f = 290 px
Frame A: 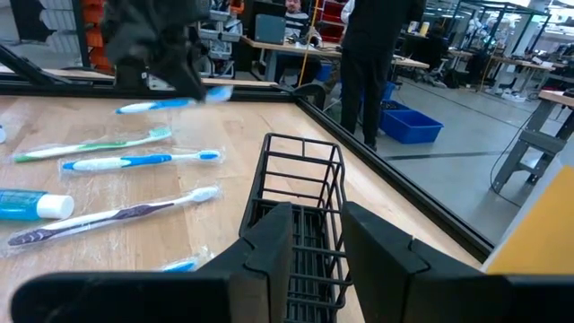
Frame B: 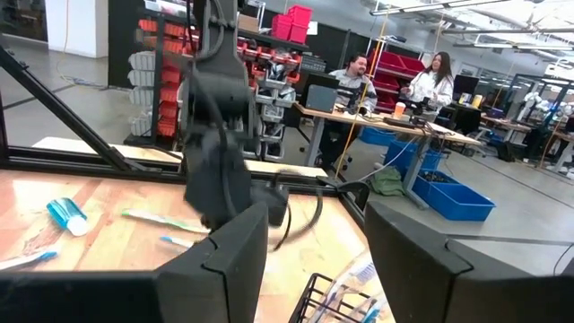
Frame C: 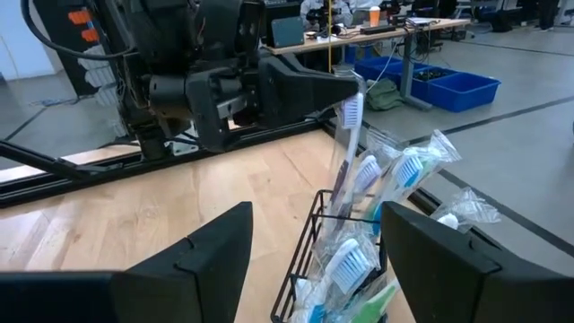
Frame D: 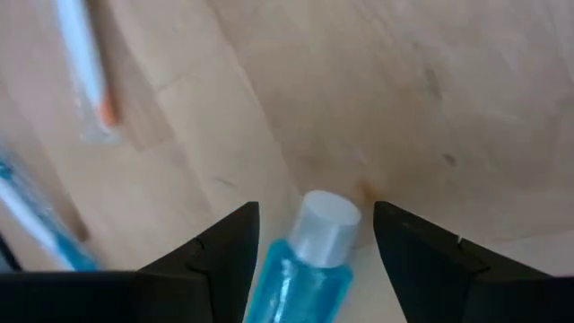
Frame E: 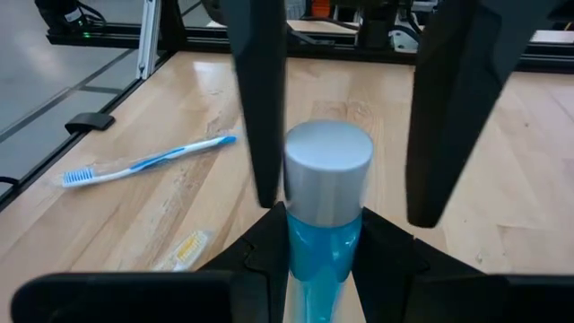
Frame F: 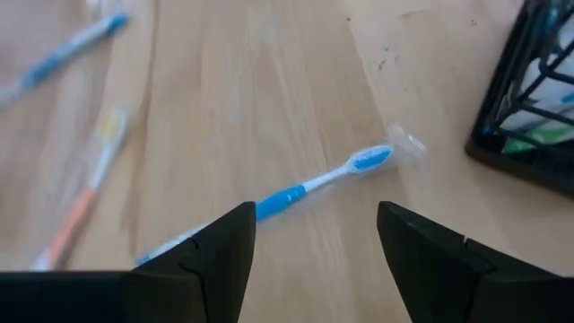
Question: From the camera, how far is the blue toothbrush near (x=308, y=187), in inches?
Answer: 7.9 inches

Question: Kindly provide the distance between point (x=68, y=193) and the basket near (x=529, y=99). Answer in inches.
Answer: 12.1 inches

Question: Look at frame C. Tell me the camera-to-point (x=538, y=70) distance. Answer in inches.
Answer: 133.1 inches

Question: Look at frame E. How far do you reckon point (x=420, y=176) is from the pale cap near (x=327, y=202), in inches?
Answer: 1.0 inches

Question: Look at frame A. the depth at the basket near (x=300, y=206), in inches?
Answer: 13.1 inches

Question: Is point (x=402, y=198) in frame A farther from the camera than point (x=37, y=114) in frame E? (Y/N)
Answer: N

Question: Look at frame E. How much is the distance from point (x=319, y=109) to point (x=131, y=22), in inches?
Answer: 18.4 inches

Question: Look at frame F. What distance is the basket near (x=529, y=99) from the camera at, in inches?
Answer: 5.6 inches

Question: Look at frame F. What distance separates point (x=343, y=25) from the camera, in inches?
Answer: 10.4 inches

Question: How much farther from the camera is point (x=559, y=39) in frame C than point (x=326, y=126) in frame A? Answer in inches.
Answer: 148.8 inches

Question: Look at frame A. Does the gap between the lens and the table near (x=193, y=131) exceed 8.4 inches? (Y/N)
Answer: Y

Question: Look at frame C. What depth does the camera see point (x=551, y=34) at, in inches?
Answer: 186.5 inches

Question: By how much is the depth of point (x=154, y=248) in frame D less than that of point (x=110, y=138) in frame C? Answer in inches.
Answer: 98.8 inches

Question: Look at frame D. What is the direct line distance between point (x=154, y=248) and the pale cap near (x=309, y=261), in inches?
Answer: 4.0 inches

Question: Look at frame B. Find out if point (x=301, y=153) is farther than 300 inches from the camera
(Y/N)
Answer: N

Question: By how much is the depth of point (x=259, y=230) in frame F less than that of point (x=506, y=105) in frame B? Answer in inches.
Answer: 188.5 inches

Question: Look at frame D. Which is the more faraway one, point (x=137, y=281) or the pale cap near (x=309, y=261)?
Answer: the pale cap near (x=309, y=261)

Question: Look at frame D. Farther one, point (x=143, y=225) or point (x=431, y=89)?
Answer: point (x=143, y=225)

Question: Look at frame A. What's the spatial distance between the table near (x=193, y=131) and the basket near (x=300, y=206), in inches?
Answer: 10.4 inches

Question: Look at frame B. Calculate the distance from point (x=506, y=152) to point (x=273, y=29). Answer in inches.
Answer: 196.1 inches

